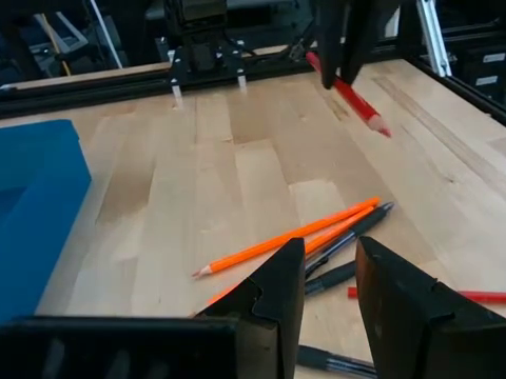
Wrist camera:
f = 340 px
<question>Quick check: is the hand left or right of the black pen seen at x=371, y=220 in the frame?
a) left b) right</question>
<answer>a</answer>
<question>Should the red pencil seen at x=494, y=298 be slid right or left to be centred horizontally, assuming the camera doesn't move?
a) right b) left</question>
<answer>b</answer>
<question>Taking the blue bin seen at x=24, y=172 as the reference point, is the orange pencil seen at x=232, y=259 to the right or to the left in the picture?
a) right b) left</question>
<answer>a</answer>
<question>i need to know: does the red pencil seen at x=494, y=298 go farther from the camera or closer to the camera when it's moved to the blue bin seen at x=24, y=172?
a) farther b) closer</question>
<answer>a</answer>
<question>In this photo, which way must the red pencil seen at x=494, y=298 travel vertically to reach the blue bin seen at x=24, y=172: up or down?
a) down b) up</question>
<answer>b</answer>
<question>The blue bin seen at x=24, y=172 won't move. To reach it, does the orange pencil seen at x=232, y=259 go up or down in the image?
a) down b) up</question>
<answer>b</answer>
